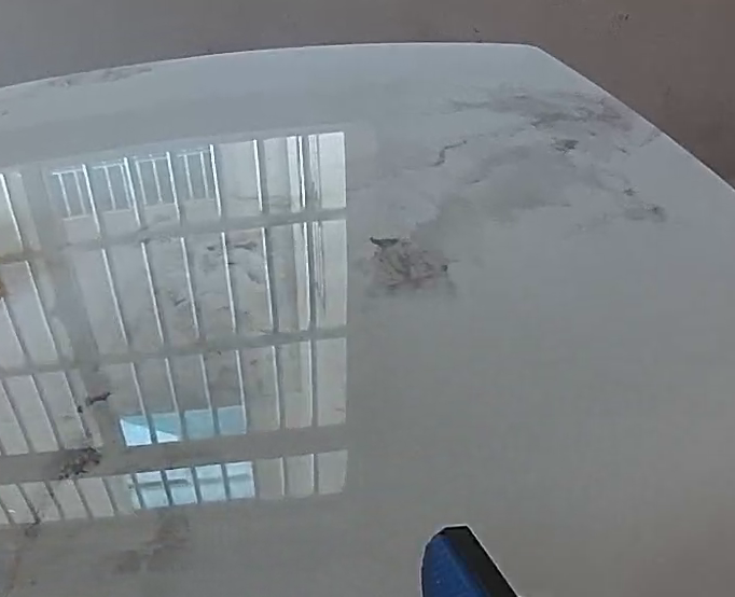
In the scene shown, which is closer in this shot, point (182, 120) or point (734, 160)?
point (182, 120)

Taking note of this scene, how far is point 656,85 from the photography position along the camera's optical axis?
1333 millimetres

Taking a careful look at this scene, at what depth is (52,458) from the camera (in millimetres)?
176

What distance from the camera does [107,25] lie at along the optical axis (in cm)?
102.8

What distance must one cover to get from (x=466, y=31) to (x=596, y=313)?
1079 millimetres

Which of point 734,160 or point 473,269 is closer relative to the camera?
point 473,269

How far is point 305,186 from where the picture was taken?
1.075 feet

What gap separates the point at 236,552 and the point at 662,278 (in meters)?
0.210

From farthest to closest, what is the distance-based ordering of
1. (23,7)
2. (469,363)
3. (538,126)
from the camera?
(23,7) → (538,126) → (469,363)

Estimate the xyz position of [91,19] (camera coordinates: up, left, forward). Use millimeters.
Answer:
(500, 453, 1015)

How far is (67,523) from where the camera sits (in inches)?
6.18

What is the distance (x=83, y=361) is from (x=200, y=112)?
10.21 inches

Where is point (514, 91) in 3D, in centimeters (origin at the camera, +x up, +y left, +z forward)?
(15.2, -11.4, 47.0)

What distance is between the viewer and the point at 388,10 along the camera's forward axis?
1.139 m

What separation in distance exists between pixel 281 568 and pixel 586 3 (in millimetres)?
1333

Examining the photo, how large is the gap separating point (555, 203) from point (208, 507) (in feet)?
0.752

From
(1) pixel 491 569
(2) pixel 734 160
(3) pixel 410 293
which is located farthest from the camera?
(2) pixel 734 160

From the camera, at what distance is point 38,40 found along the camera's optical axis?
1.004 meters

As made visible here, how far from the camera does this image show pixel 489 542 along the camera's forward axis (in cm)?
16.1

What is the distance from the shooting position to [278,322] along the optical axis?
234 millimetres

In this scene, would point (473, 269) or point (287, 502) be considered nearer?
point (287, 502)

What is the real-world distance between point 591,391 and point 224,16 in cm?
106.0

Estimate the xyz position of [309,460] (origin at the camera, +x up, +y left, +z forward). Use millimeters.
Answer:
(-45, 15, 181)
